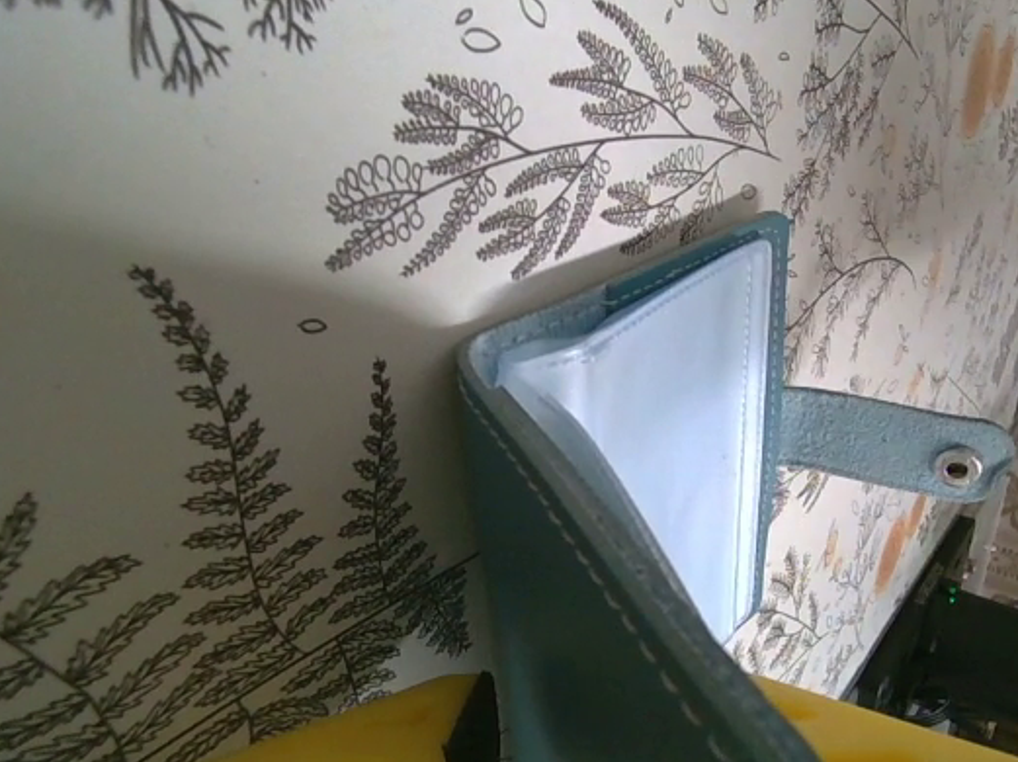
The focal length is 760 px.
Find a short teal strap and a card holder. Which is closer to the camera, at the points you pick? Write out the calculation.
Short teal strap: pixel (843, 434), depth: about 17.2 cm
Card holder: pixel (636, 421), depth: about 12.6 cm
Compare the depths: 12.6 < 17.2
Closer: card holder
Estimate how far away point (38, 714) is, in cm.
6.8
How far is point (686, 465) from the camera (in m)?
0.145
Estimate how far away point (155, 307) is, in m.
0.068
